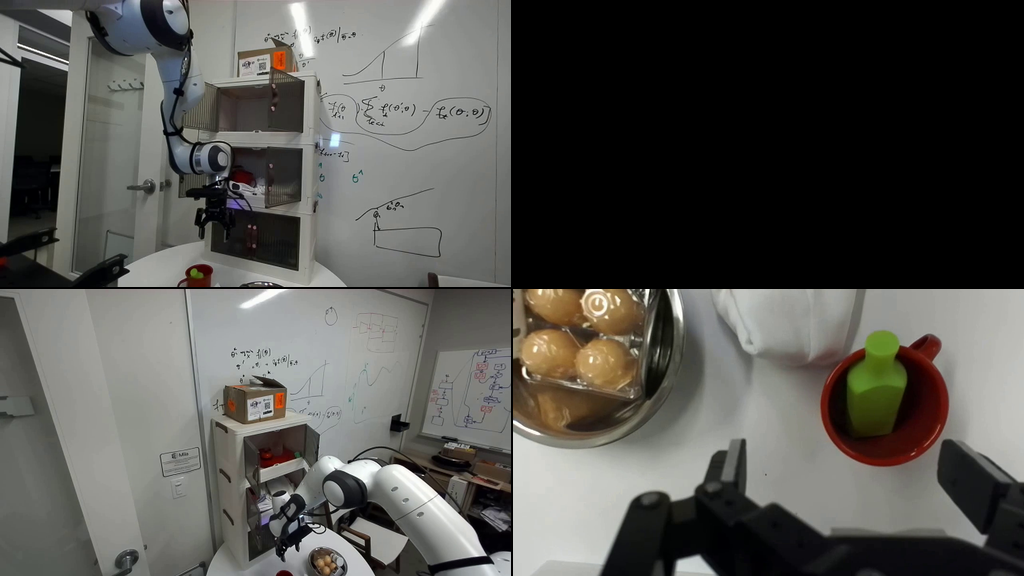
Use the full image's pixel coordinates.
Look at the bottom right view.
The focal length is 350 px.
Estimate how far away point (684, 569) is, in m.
0.39
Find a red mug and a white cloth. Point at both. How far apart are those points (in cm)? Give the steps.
Red mug: at (920, 430), depth ~ 27.3 cm
White cloth: at (788, 319), depth ~ 28.2 cm
Difference across the image ~ 13.6 cm
Depth difference = 28.2 - 27.3 = 0.9 cm
Straight-line distance = sqrt(difference across the image**2 + depth difference**2) = sqrt(13.6**2 + 0.9**2) = 13.6 cm
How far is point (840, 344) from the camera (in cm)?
30.6
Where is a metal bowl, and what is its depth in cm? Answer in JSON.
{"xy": [679, 344], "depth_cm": 28.3}
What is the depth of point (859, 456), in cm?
26.9
